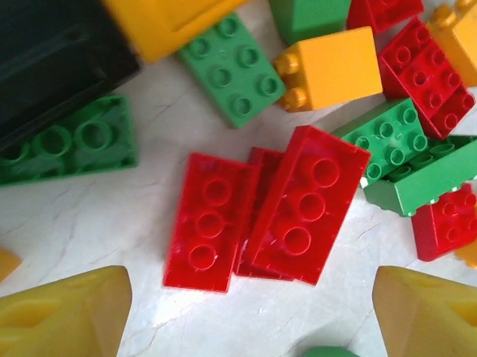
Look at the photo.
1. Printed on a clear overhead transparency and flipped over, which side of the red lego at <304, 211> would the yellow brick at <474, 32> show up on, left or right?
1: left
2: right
1: left
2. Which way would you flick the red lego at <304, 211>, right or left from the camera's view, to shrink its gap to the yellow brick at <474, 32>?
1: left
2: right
2: right
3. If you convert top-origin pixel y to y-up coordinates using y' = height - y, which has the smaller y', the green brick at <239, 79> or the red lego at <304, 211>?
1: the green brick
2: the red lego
2: the red lego
